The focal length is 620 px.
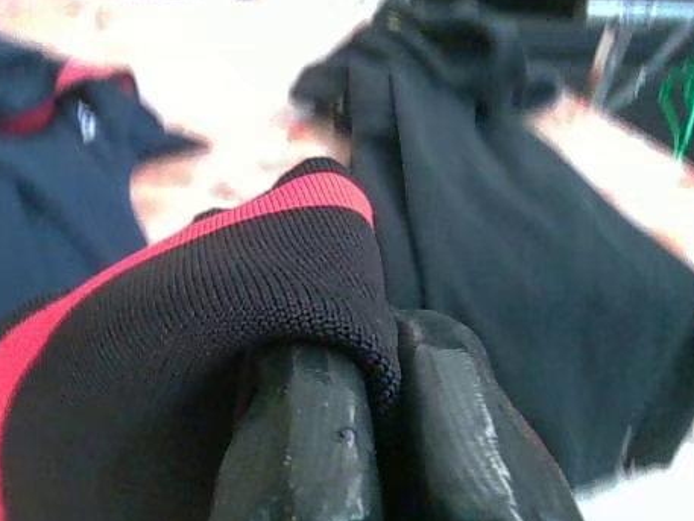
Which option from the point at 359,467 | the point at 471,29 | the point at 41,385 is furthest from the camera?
the point at 471,29

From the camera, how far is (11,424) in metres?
0.10

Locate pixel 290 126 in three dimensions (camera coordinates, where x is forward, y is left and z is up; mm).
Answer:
(448, 42, 98)

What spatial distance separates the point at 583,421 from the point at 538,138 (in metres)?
0.18

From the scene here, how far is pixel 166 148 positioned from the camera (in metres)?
0.39

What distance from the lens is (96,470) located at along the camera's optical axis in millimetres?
88

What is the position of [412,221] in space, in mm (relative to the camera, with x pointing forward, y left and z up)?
(305, -32, 19)

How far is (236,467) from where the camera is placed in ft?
0.20

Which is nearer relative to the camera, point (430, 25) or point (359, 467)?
point (359, 467)

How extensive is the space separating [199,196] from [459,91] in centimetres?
20.3

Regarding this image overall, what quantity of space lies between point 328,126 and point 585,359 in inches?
9.53

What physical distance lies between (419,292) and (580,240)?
0.317 feet

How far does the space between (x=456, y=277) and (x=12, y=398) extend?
0.722ft

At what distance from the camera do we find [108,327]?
81 millimetres

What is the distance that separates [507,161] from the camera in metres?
0.39

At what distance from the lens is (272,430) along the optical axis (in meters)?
0.06

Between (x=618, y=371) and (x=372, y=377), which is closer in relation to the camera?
(x=372, y=377)

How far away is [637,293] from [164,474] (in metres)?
0.29

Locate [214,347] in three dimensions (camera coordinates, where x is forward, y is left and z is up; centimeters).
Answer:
(7.3, 1.6, -1.0)

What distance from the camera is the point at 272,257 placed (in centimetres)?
8.0

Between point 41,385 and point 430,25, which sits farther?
point 430,25

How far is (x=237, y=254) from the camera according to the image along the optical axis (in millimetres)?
82

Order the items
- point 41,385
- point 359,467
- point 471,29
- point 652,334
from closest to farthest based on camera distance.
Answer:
point 359,467 < point 41,385 < point 652,334 < point 471,29
